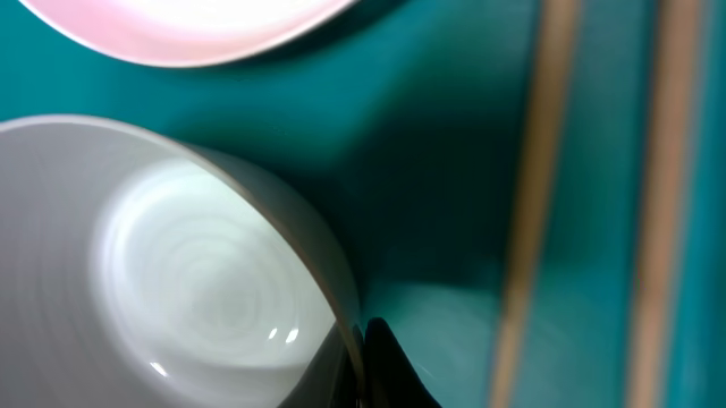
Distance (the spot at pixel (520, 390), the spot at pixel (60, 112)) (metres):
0.199
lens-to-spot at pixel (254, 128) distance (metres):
0.123
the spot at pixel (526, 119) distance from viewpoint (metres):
0.098
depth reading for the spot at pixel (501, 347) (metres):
0.114
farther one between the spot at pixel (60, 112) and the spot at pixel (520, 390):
spot at pixel (60, 112)
